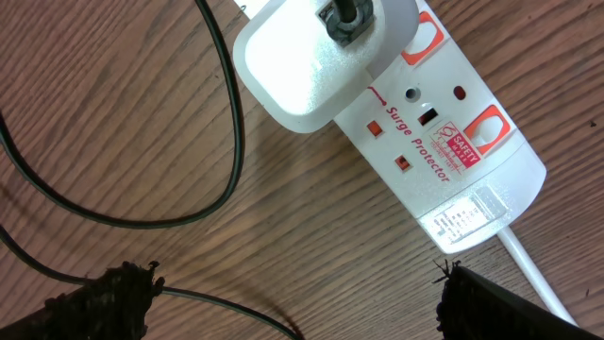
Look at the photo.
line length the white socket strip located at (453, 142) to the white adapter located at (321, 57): 7.9 centimetres
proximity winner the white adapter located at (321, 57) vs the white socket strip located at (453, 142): the white adapter
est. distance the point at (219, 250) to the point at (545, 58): 22.0 centimetres
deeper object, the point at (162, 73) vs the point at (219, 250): the point at (219, 250)
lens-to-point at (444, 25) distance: 15.4 centimetres
